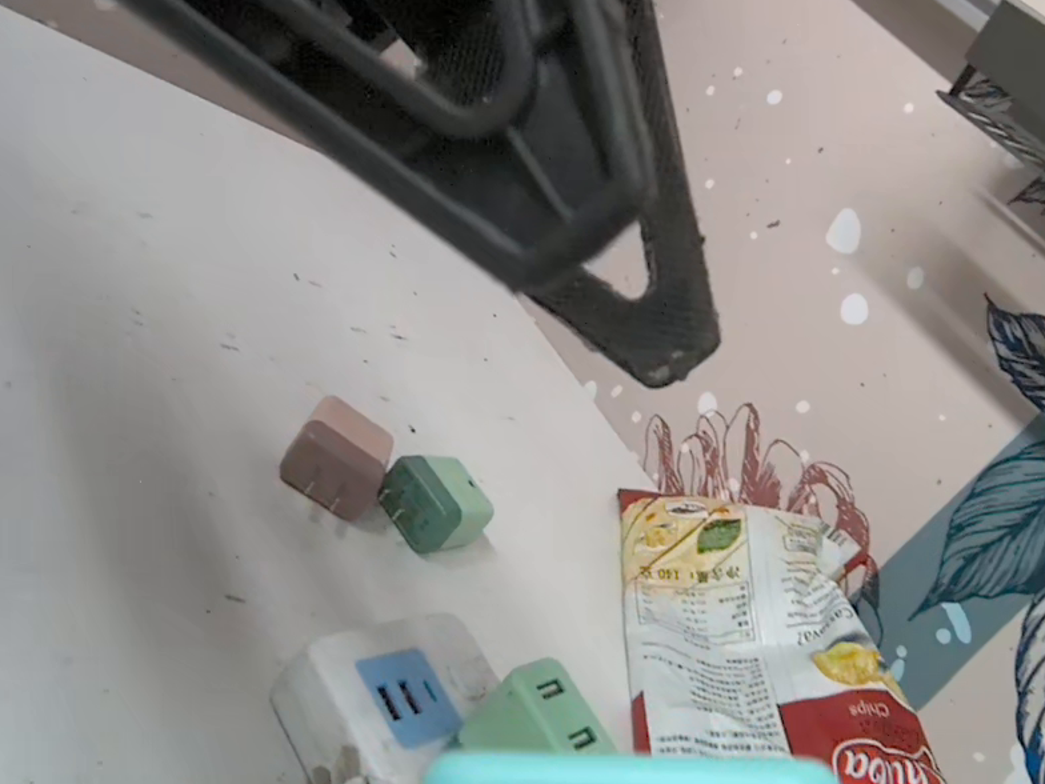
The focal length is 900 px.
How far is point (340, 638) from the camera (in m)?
0.315
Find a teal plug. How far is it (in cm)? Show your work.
Position in the image: (439, 508)
Endpoints: (401, 457), (465, 544)
Apparent span = √((465 - 401)² + (544 - 457)²) = 108 px
Actual span ≈ 5.1 cm
Depth = focal length × actual span / apparent span = 900 × 5.1 / 108 = 42.5 cm
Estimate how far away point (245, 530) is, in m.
0.366
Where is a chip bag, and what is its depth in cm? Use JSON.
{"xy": [759, 675], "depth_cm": 49.2}
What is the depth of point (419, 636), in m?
0.341
